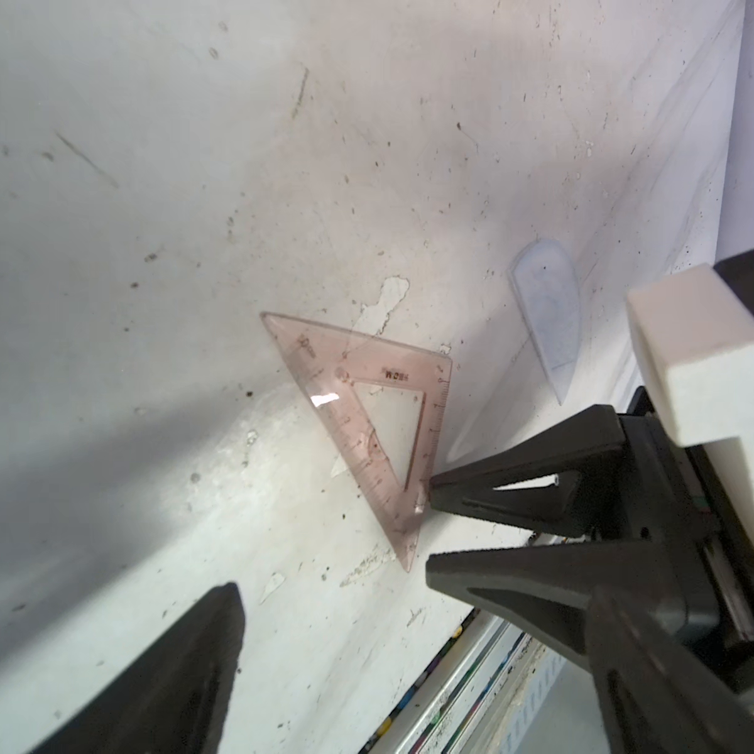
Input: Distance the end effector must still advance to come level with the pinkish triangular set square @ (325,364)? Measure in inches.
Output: Moving straight along its axis, the tool tip reaches the level of the pinkish triangular set square @ (325,364) after 2.4 inches.
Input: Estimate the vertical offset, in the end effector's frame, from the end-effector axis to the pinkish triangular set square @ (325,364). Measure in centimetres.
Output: For the arm to point straight at the pinkish triangular set square @ (325,364), its up/down shift in the gripper's own frame is 2.9 centimetres up.
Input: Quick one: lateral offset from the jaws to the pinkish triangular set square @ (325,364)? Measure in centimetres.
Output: Taken left-right from the claw, the pinkish triangular set square @ (325,364) is located 3.1 centimetres left.
